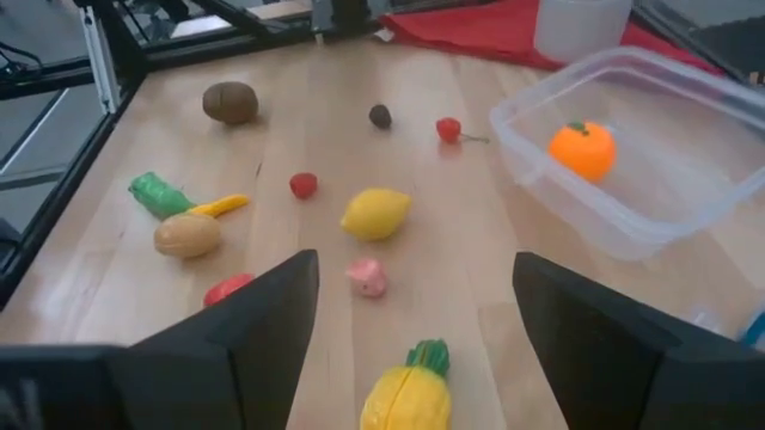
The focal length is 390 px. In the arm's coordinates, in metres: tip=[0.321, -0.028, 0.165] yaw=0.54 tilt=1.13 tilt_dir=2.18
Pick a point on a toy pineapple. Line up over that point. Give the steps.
Toy pineapple: at (408, 405)
Where the gripper would land: below the picture
Offset right in the picture ≈ -0.018 m
Offset up in the picture ≈ 0.009 m
Picture right, in the arm's axes = (cos(yaw), sin(yaw)) = (cos(0.54), sin(0.54)) = (0.858, 0.514)
Picture up, in the arm's axes = (-sin(yaw), cos(yaw)) = (-0.514, 0.858)
Move = offset right × picture right + offset up × picture up = -0.018 × (0.858, 0.514) + 0.009 × (-0.514, 0.858) = (-0.020, -0.002) m
Target = tip + move = (0.321, -0.028) + (-0.020, -0.002) = (0.301, -0.030) m
Length of the move = √((-0.020)² + (-0.002)²) = 0.02010 m
Lined up before moving (within 0.02 m)? 0.02010 ≥ 0.02, so no
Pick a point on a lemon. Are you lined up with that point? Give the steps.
Lemon: at (378, 208)
Where the gripper would land: below the picture
Offset right in the picture ≈ -0.036 m
Offset up in the picture ≈ 0.160 m
Picture right, in the arm's axes = (cos(yaw), sin(yaw)) = (cos(0.54), sin(0.54)) = (0.858, 0.514)
Picture up, in the arm's axes = (-sin(yaw), cos(yaw)) = (-0.514, 0.858)
Move = offset right × picture right + offset up × picture up = -0.036 × (0.858, 0.514) + 0.160 × (-0.514, 0.858) = (-0.113, 0.119) m
Target = tip + move = (0.321, -0.028) + (-0.113, 0.119) = (0.208, 0.091) m
Length of the move = √((-0.113)² + 0.119²) = 0.164 m
Lined up (within 0.02 m)? 0.164 ≥ 0.02, so no
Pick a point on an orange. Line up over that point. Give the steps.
Orange: at (582, 147)
Where the gripper would land: below the picture
Offset right in the picture ≈ 0.133 m
Offset up in the picture ≈ 0.191 m
Picture right, in the arm's axes = (cos(yaw), sin(yaw)) = (cos(0.54), sin(0.54)) = (0.858, 0.514)
Picture up, in the arm's axes = (-sin(yaw), cos(yaw)) = (-0.514, 0.858)
Move = offset right × picture right + offset up × picture up = 0.133 × (0.858, 0.514) + 0.191 × (-0.514, 0.858) = (0.016, 0.232) m
Target = tip + move = (0.321, -0.028) + (0.016, 0.232) = (0.337, 0.204) m
Length of the move = √(0.016² + 0.232²) = 0.233 m
Lined up before moving (within 0.02 m)? 0.233 ≥ 0.02, so no
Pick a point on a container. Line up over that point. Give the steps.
Container: at (681, 117)
Where the gripper would land: below the picture
Offset right in the picture ≈ 0.263 m
Offset up in the picture ≈ 0.269 m
Picture right, in the arm's axes = (cos(yaw), sin(yaw)) = (cos(0.54), sin(0.54)) = (0.858, 0.514)
Picture up, in the arm's axes = (-sin(yaw), cos(yaw)) = (-0.514, 0.858)
Move = offset right × picture right + offset up × picture up = 0.263 × (0.858, 0.514) + 0.269 × (-0.514, 0.858) = (0.087, 0.366) m
Target = tip + move = (0.321, -0.028) + (0.087, 0.366) = (0.408, 0.338) m
Length of the move = √(0.087² + 0.366²) = 0.376 m
Lined up before moving (within 0.02 m)? 0.376 ≥ 0.02, so no
